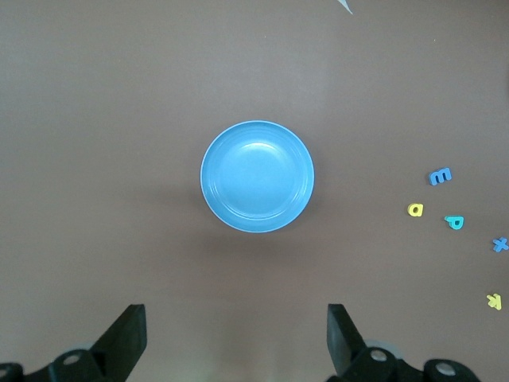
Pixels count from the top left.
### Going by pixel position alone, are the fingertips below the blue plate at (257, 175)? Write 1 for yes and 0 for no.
1.

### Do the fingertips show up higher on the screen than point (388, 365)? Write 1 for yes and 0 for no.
1.

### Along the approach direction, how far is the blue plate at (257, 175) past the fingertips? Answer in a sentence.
The approach depth from the fingertips to the blue plate at (257, 175) is about 39.2 cm.

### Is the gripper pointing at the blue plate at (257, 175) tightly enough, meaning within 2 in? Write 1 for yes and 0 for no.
0

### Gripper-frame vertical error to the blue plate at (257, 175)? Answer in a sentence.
The up/down offset of the blue plate at (257, 175) from the tool axis, in the gripper's frame, is 6.2 cm up.

